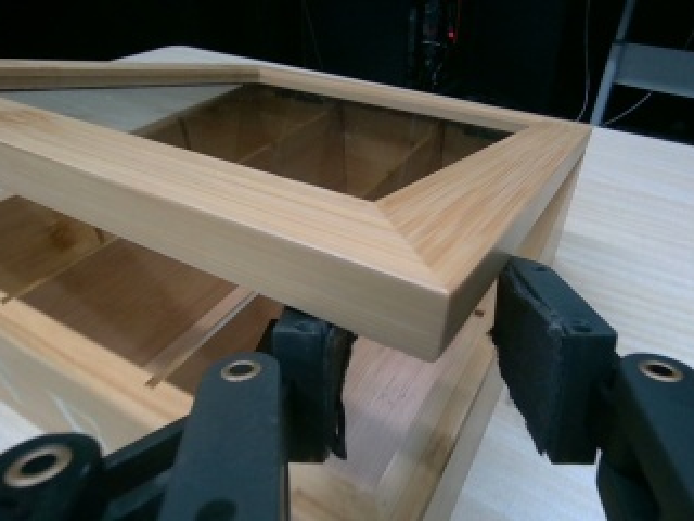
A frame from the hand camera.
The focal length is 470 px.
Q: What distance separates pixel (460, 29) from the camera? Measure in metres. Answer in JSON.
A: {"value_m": 2.22}
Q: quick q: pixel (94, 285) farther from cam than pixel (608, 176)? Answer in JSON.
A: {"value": false}
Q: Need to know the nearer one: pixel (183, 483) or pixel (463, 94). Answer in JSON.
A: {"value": "pixel (183, 483)"}
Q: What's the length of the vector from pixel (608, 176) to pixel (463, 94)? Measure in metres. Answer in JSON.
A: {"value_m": 2.15}
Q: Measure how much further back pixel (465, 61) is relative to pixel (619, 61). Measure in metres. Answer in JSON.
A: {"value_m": 0.56}
